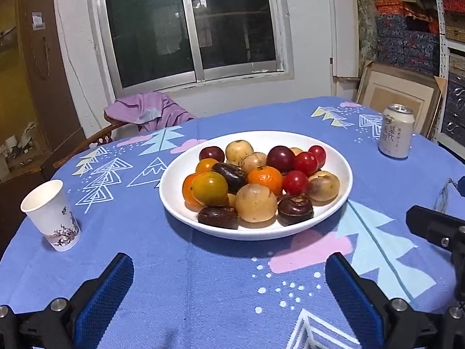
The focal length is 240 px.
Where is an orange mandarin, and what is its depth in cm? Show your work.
Pixel: (265, 176)
Opposite edges: (251, 170), (282, 186)
Span in pixels = sqrt((282 - 251)**2 + (186 - 170)**2) = 35 px
Actual span ~ 4.2 cm
Distance = focal length * actual span / span in pixels = 240 * 4.2 / 35 = 28.8 cm
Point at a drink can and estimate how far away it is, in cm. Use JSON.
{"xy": [396, 131], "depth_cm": 32.1}
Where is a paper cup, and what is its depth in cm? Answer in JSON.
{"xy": [51, 215], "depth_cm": 23.5}
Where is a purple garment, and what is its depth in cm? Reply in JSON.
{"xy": [148, 112], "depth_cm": 103.3}
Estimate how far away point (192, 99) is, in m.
1.339
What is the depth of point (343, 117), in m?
0.523
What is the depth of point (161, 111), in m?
1.030
